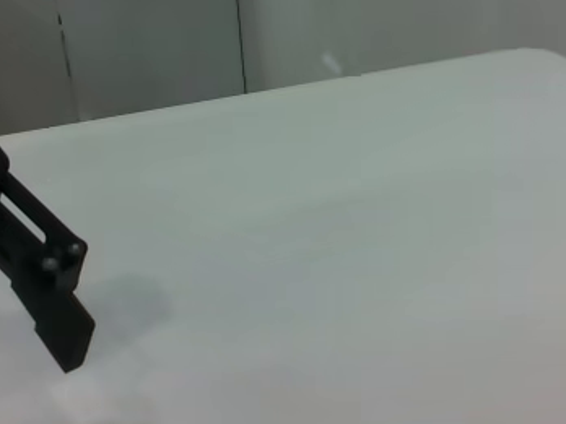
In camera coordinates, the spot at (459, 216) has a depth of 21.4 inches.
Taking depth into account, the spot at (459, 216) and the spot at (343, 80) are 8.4 inches apart.
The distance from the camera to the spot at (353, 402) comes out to 16.3 inches.
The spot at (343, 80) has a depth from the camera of 28.6 inches.
